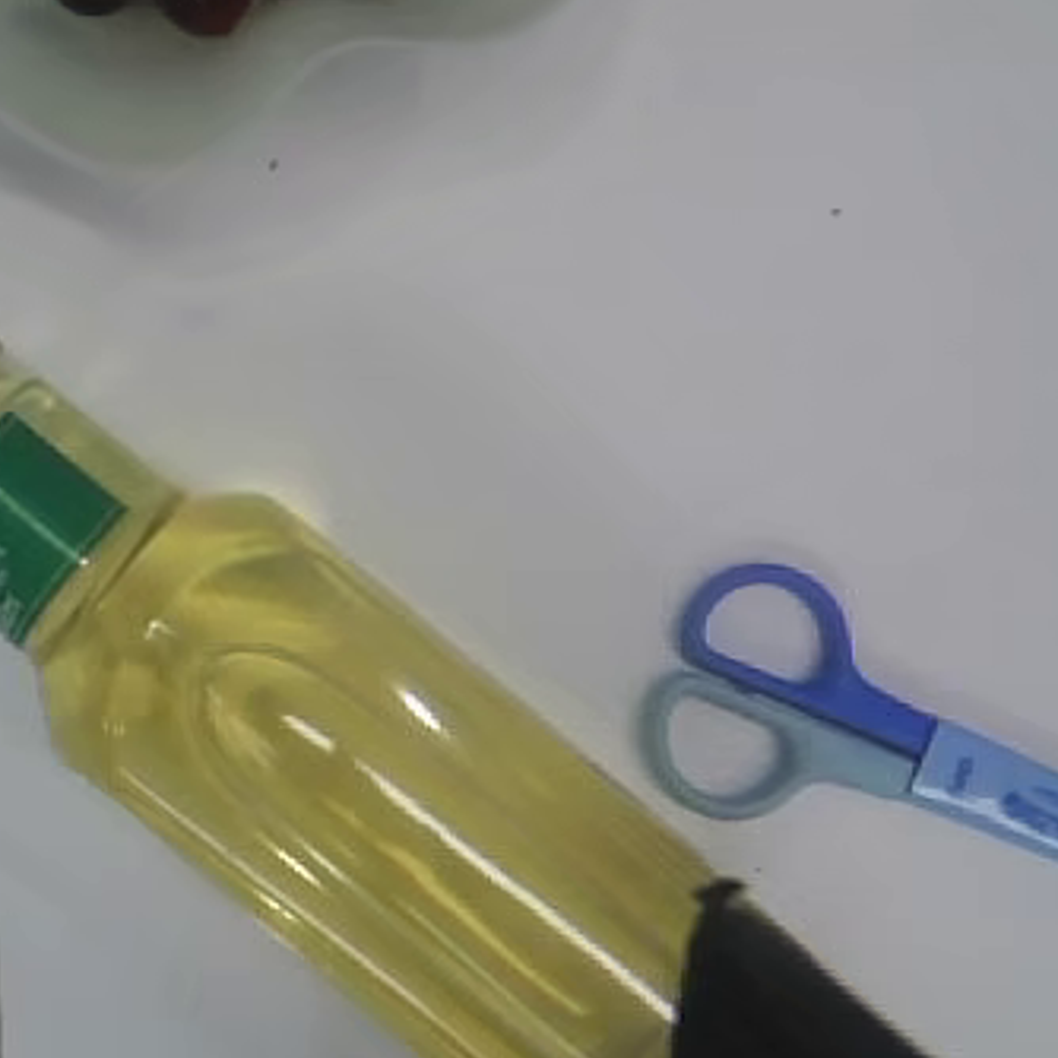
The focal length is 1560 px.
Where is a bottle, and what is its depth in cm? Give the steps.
Position in the image: (245, 688)
Edges: (178, 851), (391, 600)
Size in pixels = √((391 − 178)² + (851 − 600)²) = 329 px
Actual size ≈ 5.7 cm
Distance = focal length × actual size ÷ size in pixels = 1560 × 5.7 ÷ 329 = 27.0 cm
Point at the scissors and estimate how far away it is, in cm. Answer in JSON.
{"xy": [844, 730], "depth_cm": 31.7}
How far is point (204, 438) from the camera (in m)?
0.316
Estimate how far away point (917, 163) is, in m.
0.322
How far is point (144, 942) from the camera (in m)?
0.317
